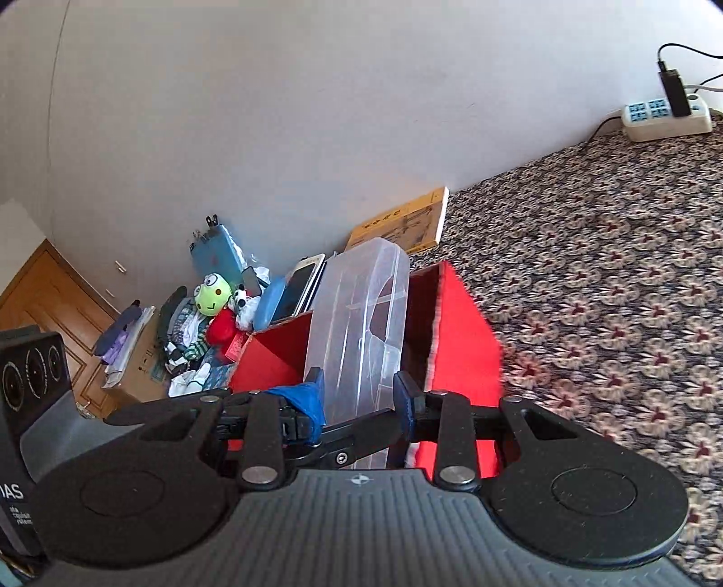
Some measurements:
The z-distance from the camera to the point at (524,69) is 42.0 centimeters.
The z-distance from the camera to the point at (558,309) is 30.5 centimeters.
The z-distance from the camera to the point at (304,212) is 81.6 centimeters.
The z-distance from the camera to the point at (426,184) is 65.7 centimeters.
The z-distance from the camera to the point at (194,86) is 62.0 centimeters.
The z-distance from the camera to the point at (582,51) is 35.0 centimeters.
